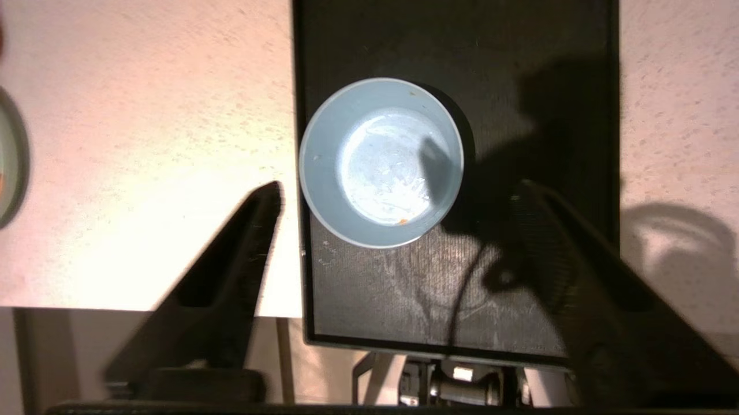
Estimate the distance between the camera and the dish seen at [381, 161]. Answer in cm. Format: JSON Answer: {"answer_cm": 31.5}
depth of pixel [227, 114]
Answer in cm. Format: JSON Answer: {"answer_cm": 37.2}
State how much farther from the camera pixel [63, 328] is than pixel [381, 201]. Answer in cm. Format: JSON Answer: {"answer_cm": 31.0}
Please estimate how far the dish seen at [381, 161] lies from pixel [227, 114]. Answer in cm. Format: JSON Answer: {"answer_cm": 17.1}
Estimate the distance between the camera and pixel [310, 231]. Answer in cm. Format: JSON Answer: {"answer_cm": 34.5}
Is pixel [70, 246] set back farther from the camera than pixel [709, 282]? Format: JSON Answer: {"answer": true}
Depth reading at pixel [585, 32]? Answer in cm. Format: JSON Answer: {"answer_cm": 26.8}
